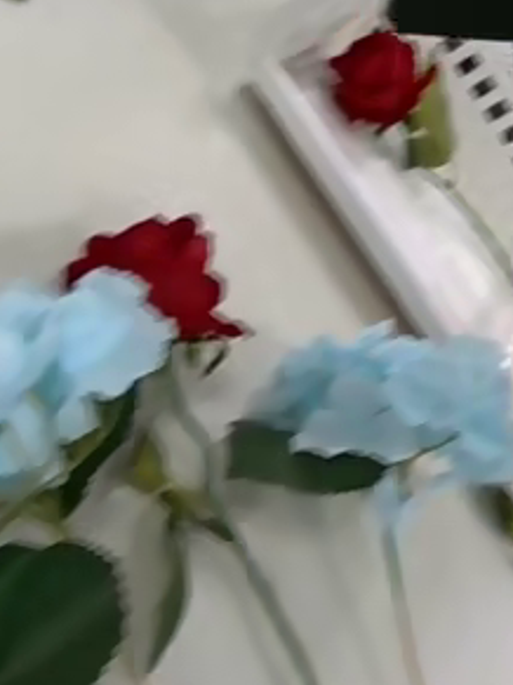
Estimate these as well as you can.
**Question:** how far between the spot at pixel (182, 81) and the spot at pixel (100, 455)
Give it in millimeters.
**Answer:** About 336 millimeters.

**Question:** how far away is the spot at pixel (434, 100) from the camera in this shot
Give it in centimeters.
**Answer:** That's 77.4 centimeters.

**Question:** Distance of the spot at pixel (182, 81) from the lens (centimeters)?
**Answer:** It's 62.7 centimeters away.

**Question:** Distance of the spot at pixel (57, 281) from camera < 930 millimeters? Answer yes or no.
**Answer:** Yes

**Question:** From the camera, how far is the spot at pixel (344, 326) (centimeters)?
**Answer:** 64.8 centimeters or so.

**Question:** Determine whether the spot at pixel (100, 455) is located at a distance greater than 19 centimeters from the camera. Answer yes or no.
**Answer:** Yes

